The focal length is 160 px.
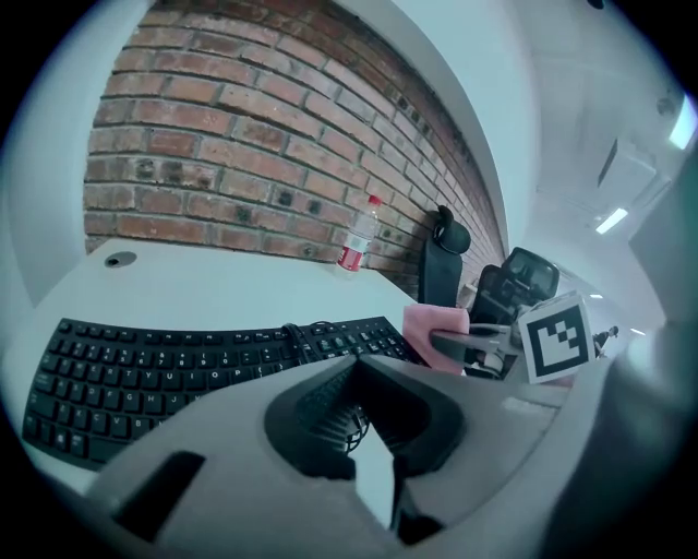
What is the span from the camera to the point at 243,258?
0.335m

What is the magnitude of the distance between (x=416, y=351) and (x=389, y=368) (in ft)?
0.574

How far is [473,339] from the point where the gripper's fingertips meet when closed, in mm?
148

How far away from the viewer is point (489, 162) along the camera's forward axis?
21.69 inches

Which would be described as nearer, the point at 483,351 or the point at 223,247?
the point at 483,351

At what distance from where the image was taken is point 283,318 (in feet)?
0.758

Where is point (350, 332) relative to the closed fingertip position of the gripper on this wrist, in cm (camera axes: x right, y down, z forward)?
(-1.2, 2.2, 10.7)

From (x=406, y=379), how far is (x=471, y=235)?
1.355 metres

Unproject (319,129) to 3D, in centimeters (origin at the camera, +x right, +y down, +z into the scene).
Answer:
(-8.1, -34.7, 30.5)

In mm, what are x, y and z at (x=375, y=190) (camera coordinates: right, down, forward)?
(69, -269, 474)

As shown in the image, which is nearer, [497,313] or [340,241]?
[340,241]

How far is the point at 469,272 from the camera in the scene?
4.724ft

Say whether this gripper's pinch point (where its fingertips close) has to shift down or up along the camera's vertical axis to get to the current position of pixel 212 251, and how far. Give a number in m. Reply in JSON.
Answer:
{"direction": "up", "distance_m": 0.110}

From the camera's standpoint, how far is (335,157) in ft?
1.190

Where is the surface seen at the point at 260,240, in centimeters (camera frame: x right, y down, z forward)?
(-23.0, -9.0, 37.0)

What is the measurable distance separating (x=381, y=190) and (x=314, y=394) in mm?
543

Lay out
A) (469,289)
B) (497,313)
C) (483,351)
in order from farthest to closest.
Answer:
(469,289)
(497,313)
(483,351)

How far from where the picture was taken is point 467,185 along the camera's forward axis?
728mm

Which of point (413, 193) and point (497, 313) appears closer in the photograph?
point (413, 193)

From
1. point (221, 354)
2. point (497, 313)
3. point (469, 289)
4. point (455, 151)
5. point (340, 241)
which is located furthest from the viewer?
point (469, 289)

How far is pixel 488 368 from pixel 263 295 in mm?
330

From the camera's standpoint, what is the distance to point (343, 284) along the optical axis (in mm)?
416

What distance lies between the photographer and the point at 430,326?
221 mm

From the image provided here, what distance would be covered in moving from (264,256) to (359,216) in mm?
257

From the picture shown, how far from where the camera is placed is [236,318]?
7.51 inches

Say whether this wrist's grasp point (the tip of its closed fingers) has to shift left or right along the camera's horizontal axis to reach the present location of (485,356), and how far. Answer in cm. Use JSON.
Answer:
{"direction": "right", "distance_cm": 13.6}

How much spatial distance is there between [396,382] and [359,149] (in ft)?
1.656
